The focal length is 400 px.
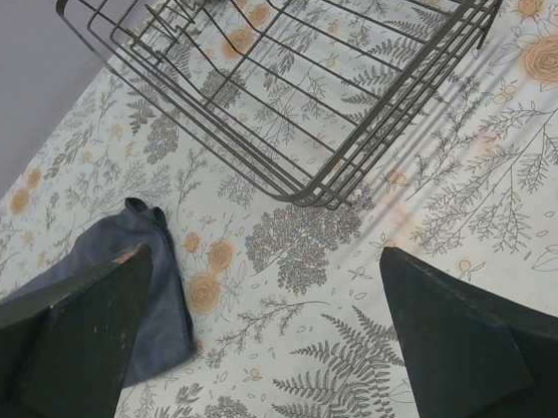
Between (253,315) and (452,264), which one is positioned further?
(253,315)

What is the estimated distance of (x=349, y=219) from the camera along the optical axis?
0.350 meters

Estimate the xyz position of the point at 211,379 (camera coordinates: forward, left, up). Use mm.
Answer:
(365, 63, -159)

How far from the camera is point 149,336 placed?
391mm

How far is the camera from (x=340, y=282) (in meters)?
0.339

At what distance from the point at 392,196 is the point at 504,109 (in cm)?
11.2

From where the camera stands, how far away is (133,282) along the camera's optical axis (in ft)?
0.434

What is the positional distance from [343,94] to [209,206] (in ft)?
0.584

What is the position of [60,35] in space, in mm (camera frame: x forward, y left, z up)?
(519, 295, 235)

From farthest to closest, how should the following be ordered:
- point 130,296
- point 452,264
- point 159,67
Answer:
point 159,67, point 452,264, point 130,296

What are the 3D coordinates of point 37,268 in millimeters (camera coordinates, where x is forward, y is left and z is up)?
(505, 317, -78)

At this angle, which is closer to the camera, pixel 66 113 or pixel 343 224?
pixel 343 224

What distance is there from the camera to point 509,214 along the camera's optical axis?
301 mm

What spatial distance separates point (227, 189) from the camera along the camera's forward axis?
1.353ft

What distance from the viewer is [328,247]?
1.153 feet

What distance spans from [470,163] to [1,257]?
0.601 metres

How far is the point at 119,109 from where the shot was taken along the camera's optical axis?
518 mm

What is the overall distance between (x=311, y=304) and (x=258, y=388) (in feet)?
0.289

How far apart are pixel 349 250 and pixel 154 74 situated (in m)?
0.339

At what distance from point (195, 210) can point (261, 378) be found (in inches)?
7.22

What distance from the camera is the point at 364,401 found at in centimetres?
30.7

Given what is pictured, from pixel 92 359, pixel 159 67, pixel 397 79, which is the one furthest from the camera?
pixel 159 67

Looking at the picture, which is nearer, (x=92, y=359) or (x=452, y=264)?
(x=92, y=359)
